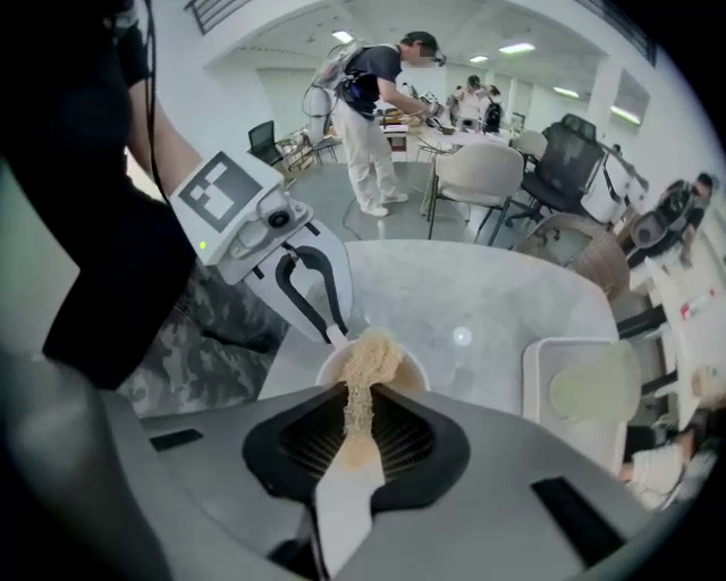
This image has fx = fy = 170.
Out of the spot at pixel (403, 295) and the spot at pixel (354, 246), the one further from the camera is the spot at pixel (354, 246).
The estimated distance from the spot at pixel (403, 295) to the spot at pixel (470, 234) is 124 centimeters.
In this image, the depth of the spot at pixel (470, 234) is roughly 112 centimeters.
